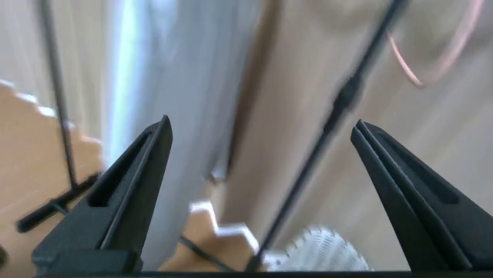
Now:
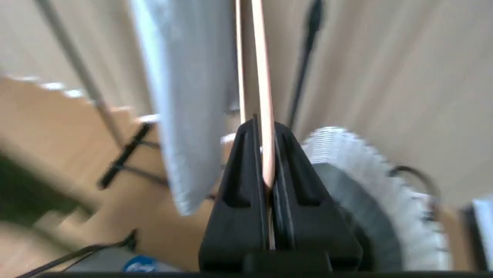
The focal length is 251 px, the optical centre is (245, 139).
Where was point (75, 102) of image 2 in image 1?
[45, 120]
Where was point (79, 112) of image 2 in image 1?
[43, 131]
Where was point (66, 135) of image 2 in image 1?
[13, 152]
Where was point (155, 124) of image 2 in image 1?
hidden
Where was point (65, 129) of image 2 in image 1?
[15, 144]
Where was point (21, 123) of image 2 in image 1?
out of view
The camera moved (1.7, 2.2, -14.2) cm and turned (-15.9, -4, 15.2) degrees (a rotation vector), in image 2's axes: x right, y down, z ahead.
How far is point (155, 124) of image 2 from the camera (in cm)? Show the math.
Same point in image 1: hidden, so can't triangulate
Depth: about 128.6 cm
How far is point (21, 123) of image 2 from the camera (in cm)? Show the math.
Same point in image 1: out of view, so can't triangulate
Depth: about 125.4 cm
